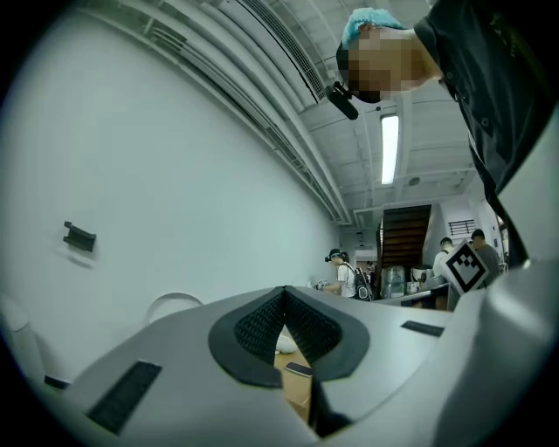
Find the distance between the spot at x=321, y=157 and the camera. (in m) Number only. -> 1.549
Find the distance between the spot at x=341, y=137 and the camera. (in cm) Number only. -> 153.8
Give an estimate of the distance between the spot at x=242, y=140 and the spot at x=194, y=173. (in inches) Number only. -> 25.2
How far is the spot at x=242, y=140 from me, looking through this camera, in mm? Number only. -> 1161
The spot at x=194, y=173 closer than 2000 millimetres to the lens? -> yes
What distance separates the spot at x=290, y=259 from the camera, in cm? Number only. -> 170.8
